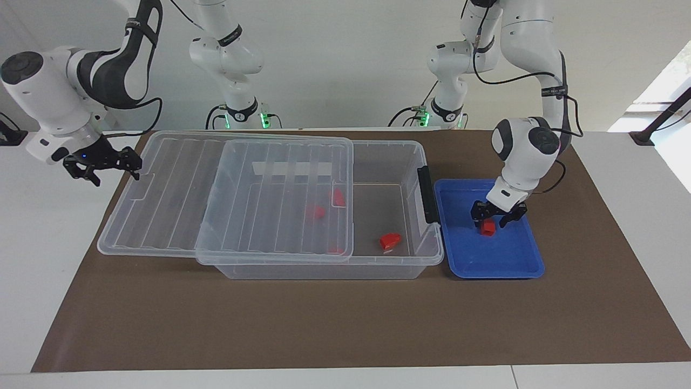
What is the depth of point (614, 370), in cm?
79.4
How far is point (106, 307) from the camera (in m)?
0.85
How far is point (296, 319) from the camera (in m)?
0.85
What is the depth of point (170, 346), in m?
0.81
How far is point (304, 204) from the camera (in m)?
0.84
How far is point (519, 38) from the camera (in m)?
0.75
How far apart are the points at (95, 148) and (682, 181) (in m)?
1.74
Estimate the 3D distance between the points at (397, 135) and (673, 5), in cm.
150.7
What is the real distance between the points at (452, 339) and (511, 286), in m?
0.23
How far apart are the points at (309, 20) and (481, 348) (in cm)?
146.9
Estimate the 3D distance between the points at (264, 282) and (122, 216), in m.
0.38
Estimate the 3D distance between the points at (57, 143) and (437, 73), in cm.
107.0
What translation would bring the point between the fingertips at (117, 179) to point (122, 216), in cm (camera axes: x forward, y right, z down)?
-4.9, 4.6, 9.2
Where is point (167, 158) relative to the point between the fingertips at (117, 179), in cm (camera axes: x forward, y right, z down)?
5.9, 9.4, -6.0
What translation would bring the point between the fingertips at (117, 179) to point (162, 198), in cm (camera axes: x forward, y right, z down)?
-1.1, 12.1, 4.7
